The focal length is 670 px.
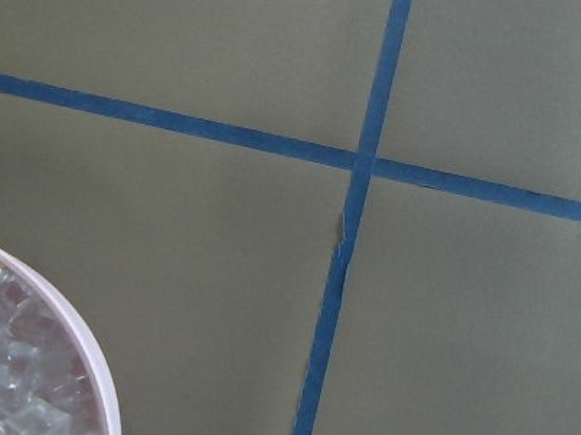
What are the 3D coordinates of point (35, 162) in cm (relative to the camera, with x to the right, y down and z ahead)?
(-13.8, -3.0, 36.0)

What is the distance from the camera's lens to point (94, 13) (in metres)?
0.365

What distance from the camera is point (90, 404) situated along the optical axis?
0.296 metres

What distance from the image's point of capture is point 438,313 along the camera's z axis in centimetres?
34.6

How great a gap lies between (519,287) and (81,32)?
272 mm

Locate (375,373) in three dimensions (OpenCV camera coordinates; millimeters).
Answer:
(44, 81, 345)

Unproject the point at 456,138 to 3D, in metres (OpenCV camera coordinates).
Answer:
(0.088, -0.042, 0.352)

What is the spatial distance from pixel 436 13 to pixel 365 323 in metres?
0.170

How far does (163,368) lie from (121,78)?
0.516 feet

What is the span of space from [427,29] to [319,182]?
101 millimetres

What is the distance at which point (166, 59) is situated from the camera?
36.1cm

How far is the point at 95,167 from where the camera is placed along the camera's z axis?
0.358 meters

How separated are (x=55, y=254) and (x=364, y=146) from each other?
0.574 ft

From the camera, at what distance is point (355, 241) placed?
35.1 cm

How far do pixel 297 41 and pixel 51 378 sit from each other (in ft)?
0.688

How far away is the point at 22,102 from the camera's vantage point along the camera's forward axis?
363mm

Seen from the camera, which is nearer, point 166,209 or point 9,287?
point 9,287

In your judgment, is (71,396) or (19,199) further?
(19,199)

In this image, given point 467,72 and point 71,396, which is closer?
point 71,396

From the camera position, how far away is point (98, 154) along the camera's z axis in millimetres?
359

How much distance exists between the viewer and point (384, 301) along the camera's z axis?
0.348 metres
